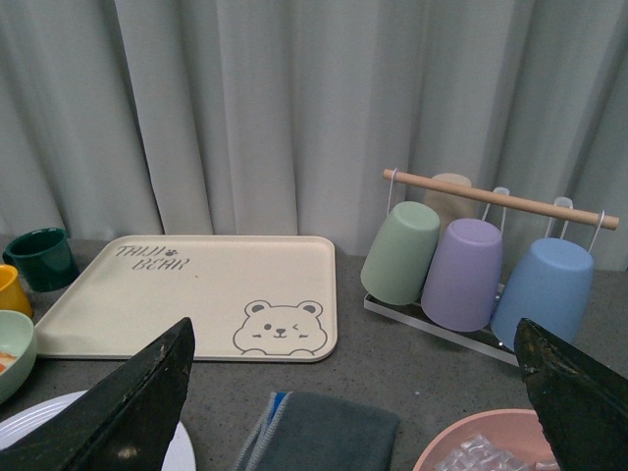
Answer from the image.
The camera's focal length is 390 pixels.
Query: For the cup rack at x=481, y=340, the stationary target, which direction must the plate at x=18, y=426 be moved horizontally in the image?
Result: Right.
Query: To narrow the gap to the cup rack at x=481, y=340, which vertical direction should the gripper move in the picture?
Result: Down.
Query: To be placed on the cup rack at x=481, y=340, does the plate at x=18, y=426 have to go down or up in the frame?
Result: Up.
